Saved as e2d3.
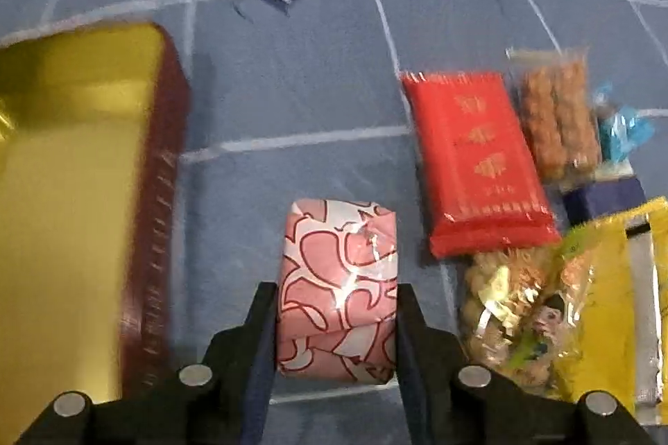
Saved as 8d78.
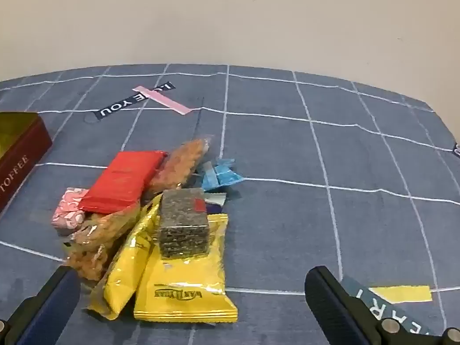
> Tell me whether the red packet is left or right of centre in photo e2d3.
right
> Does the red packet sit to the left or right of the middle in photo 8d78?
left
